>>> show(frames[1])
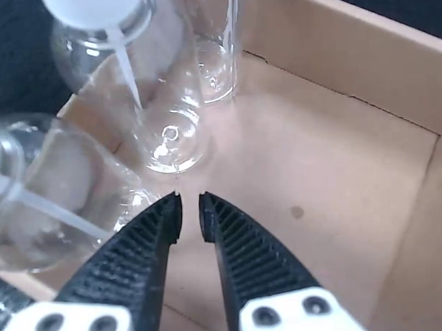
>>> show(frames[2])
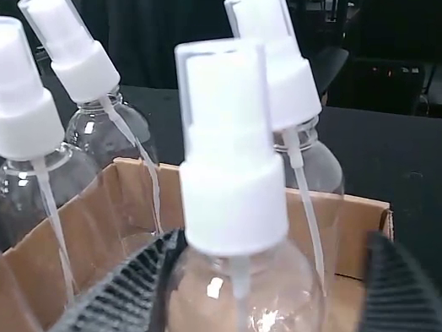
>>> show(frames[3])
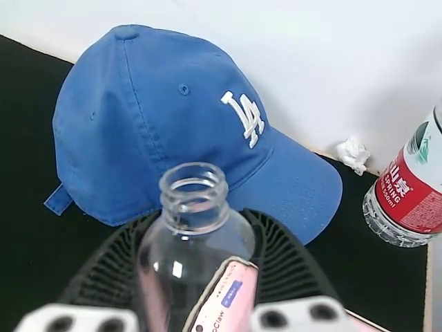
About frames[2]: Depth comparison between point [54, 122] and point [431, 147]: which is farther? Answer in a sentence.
Between point [54, 122] and point [431, 147], the one lying at greater depth is point [431, 147].
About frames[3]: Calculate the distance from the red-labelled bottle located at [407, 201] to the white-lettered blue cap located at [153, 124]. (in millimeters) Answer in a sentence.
Measured point to point, the red-labelled bottle located at [407, 201] and the white-lettered blue cap located at [153, 124] are 173 mm apart.
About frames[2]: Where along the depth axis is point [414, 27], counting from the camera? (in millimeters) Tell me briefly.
The camera sees point [414, 27] at a depth of 1342 mm.
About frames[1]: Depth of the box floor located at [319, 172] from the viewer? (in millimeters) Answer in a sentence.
In camera coordinates, the box floor located at [319, 172] has a depth of 176 mm.
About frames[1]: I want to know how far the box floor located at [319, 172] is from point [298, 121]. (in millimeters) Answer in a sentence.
The estimated distance from point [298, 121] to the box floor located at [319, 172] is 31 mm.
